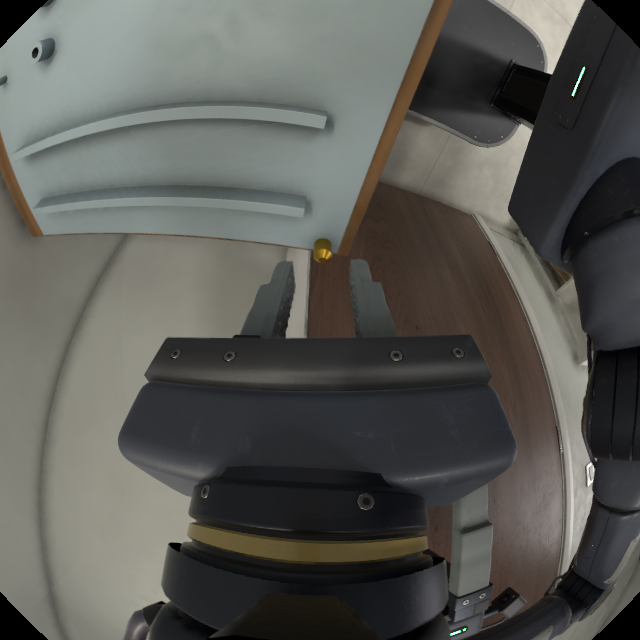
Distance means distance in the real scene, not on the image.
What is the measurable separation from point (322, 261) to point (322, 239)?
2.4cm

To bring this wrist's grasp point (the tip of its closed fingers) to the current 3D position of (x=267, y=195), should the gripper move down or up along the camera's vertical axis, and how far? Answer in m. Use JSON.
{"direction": "up", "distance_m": 0.076}

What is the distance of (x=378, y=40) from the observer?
0.088 m

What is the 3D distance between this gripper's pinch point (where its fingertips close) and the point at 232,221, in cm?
12.9

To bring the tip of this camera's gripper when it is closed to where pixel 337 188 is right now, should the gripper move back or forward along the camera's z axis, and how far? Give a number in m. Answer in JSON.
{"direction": "forward", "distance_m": 0.037}

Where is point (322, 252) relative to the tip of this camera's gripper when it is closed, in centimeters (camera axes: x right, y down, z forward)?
(0.1, -3.5, 7.8)

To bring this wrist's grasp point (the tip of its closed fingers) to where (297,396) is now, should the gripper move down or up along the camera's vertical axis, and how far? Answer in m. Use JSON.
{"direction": "down", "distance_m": 0.049}

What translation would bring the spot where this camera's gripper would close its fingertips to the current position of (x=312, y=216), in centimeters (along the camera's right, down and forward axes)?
(-0.8, -6.8, 6.4)

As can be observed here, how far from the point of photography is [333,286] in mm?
563

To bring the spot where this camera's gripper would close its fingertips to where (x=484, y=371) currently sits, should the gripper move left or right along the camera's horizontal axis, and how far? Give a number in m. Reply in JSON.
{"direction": "right", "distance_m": 0.048}

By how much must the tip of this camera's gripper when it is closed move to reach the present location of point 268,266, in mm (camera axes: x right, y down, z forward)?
(-117, -90, 391)

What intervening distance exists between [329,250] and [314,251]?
0.049ft

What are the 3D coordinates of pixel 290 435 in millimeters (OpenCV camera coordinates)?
(-7, 26, 53)

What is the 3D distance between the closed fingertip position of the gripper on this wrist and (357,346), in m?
0.094

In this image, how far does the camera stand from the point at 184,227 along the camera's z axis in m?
0.228

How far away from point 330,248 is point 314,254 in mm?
17

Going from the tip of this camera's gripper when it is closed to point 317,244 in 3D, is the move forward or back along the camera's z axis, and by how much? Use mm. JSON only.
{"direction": "forward", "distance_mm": 84}

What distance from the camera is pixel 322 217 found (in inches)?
8.89

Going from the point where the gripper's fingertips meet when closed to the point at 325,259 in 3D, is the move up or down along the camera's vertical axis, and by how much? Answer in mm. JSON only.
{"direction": "up", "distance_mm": 29}

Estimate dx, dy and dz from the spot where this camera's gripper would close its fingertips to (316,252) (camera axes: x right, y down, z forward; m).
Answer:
(-0.005, -0.036, 0.080)
